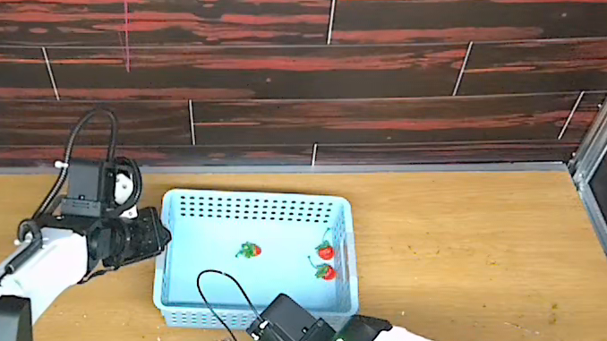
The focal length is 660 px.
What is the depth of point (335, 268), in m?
1.053
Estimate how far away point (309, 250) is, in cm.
108.2
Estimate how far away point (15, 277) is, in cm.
60.4
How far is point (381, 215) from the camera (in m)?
1.149
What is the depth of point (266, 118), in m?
1.165
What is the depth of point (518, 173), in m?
1.229
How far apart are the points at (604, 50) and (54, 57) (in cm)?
89.0
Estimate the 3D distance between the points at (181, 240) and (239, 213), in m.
0.106
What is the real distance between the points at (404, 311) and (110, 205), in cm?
49.5
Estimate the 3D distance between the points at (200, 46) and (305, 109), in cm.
22.5
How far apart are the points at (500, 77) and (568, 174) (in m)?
0.275
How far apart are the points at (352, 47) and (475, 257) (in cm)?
40.3
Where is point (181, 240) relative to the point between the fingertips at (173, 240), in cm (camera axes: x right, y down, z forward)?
0.5, 0.1, 8.1
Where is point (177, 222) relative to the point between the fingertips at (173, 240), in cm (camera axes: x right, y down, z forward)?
-0.1, -2.9, 8.6
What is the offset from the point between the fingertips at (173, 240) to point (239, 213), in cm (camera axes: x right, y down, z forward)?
10.1, -4.3, 7.3
